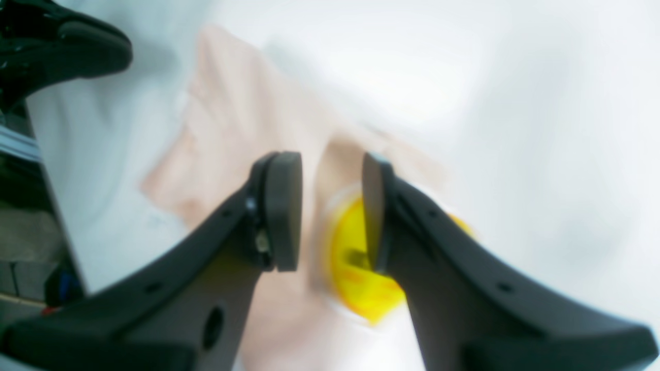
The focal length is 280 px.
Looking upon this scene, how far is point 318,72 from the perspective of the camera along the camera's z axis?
28.4 centimetres

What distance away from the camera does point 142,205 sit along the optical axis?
0.290m

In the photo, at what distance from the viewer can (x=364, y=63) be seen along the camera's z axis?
0.278 meters

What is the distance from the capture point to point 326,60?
11.14 inches

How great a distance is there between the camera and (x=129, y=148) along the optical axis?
29.8 cm

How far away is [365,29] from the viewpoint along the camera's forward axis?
0.909 feet

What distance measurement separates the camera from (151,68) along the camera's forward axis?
0.298 metres

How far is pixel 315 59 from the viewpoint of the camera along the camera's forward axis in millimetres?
284
